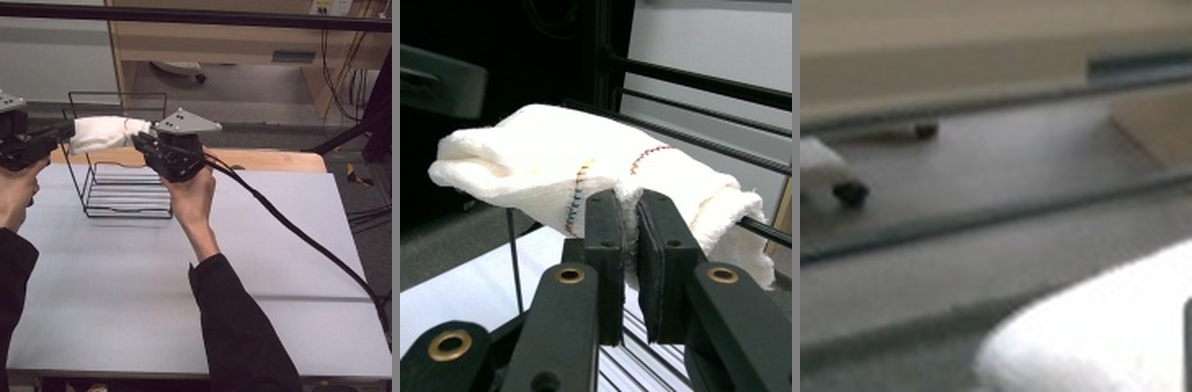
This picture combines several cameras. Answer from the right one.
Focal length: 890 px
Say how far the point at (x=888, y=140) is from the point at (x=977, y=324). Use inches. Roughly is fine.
Best guess: 28 inches.
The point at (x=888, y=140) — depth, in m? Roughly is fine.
The point at (x=888, y=140) sits about 2.15 meters away.
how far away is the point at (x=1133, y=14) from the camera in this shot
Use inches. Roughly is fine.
It's roughly 61 inches from the lens.
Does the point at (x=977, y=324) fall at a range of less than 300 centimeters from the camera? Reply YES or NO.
YES.
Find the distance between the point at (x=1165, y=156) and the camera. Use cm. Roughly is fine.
The point at (x=1165, y=156) sits about 207 centimeters away.
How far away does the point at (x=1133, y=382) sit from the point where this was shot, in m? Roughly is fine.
I'd say 0.12 meters.
